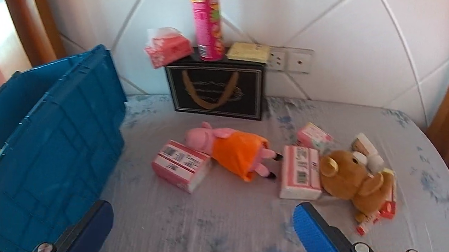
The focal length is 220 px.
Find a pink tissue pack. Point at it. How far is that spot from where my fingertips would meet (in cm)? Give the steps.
Where the fingertips would meet: pixel (203, 200), depth ≈ 12.9 cm
Pink tissue pack: pixel (182, 166), depth ≈ 48.6 cm
Forward = object depth − fingertip depth = 48.6 − 12.9 = 35.7 cm
Right of the fingertips ≈ -4.4 cm
Down from the fingertips ≈ 2.2 cm
Distance = √(forward² + right² + down²) = √(35.7² + (-4.4)² + 2.2²) = 36.0 cm
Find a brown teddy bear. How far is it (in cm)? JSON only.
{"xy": [353, 179], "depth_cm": 34.7}
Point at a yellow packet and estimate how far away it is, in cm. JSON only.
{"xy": [247, 52], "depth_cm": 53.4}
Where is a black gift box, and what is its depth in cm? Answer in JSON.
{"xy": [215, 93], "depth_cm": 59.9}
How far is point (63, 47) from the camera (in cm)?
65.5
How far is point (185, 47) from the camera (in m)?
0.549
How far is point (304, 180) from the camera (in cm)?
41.5
